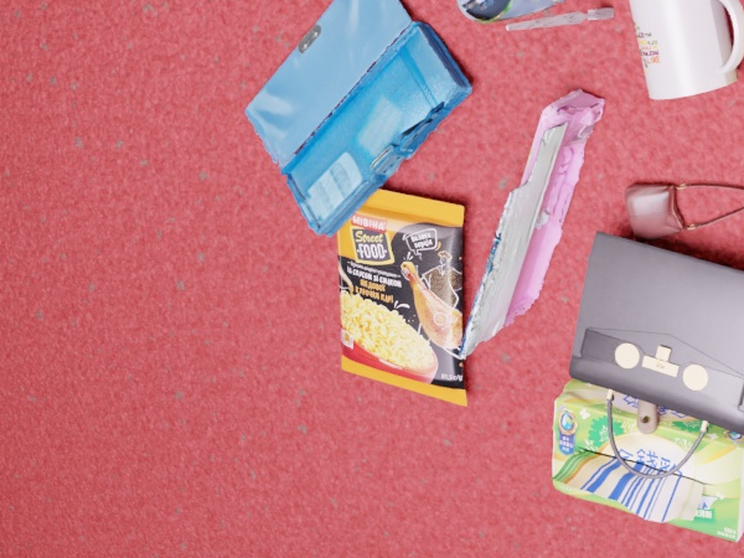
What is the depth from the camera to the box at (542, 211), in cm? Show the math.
Opposite edges: (574, 91), (489, 339)
Actual span across the line of sight ≈ 23.6 cm
Span in the image = sqrt((574 - 489)^2 + (339 - 91)^2) = 262 px
Focal length ≈ 1140 px
Distance = focal length * actual span / span in the image = 1140 * 23.6 / 262 = 102.7 cm
